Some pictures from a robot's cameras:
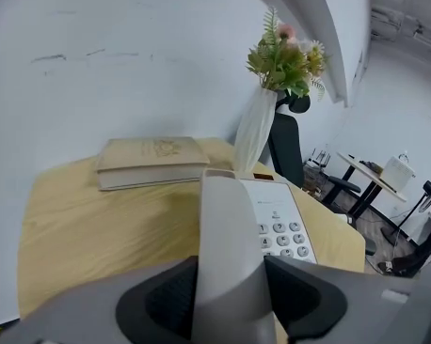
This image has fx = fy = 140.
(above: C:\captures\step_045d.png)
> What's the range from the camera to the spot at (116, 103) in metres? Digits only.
0.309
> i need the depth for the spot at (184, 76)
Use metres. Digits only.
0.383
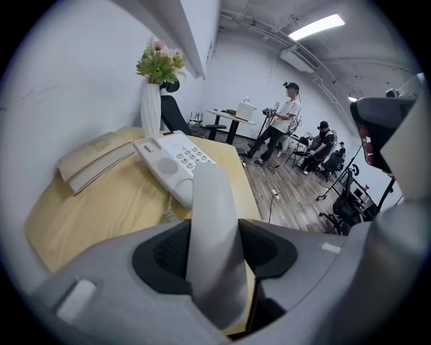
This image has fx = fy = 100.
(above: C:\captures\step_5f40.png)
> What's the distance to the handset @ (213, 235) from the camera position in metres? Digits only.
0.078
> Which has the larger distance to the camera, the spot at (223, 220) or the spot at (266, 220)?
spot at (266, 220)
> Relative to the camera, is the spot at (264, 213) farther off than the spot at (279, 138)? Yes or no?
no
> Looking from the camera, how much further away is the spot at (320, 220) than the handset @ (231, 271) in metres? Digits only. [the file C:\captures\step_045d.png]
0.194
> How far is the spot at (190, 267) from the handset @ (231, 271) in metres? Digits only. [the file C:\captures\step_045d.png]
0.026
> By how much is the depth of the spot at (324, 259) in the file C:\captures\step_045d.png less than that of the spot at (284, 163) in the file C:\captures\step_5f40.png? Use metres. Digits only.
2.372
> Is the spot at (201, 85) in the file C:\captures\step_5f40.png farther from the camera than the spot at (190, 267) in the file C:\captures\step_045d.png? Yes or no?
yes
